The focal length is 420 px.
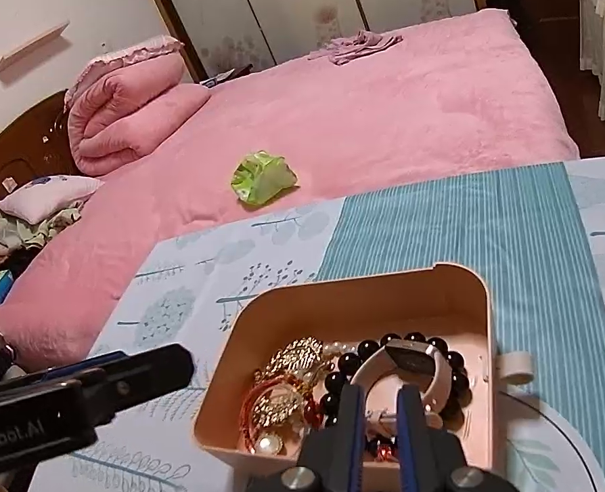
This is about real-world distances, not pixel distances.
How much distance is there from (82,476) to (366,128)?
83.0 cm

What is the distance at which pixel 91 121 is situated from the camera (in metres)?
1.759

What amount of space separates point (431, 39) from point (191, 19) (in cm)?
209.2

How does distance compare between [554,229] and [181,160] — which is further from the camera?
[181,160]

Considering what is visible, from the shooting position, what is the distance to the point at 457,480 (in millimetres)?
67

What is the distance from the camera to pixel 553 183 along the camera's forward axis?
0.326 metres

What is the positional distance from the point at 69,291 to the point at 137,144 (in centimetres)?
93.1

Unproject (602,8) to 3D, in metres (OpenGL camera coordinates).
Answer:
(1.120, 1.011, -1.131)

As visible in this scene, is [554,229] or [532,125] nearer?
[554,229]

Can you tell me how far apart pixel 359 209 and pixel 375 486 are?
28.2cm

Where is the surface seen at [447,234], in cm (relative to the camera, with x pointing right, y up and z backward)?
(12.2, 1.1, -33.5)

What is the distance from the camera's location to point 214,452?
0.712 feet

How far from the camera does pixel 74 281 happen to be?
1001 mm

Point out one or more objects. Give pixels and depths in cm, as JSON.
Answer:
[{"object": "pink tray", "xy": [377, 283], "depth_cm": 26.6}, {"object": "small red trinket", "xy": [384, 451], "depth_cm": 20.3}]

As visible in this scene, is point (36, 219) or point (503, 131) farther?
point (36, 219)

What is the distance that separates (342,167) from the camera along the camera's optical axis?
2.577 feet

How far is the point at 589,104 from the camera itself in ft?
5.180

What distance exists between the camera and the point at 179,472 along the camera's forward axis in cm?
26.5
